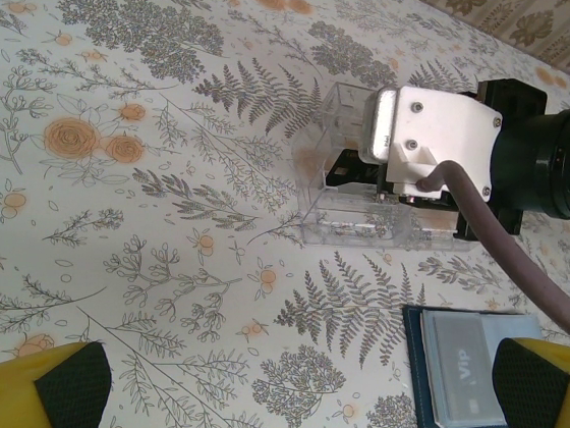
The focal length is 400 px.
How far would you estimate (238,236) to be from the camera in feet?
1.100

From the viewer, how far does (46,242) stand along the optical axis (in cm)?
28.1

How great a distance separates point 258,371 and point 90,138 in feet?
0.752

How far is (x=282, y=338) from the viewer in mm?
312

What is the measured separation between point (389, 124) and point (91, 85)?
0.271 meters

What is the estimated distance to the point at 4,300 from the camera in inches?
10.13

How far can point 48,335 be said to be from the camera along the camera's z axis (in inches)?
10.15

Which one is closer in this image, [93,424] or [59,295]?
[93,424]

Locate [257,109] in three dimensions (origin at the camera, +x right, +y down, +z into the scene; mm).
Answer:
(-28, -106, 403)

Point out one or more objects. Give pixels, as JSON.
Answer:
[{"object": "clear box", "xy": [345, 121]}]

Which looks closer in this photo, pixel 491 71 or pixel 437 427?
pixel 437 427

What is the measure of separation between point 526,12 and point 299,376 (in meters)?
0.708

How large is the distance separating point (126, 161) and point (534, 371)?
31.8 cm

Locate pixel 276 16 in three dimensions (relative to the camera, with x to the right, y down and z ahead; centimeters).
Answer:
(-1.0, -23.8, 47.6)

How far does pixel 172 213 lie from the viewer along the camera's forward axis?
32.3 cm

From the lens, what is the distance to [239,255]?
329 mm

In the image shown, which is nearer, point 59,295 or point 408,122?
point 408,122

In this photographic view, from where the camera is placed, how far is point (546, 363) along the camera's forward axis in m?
0.075
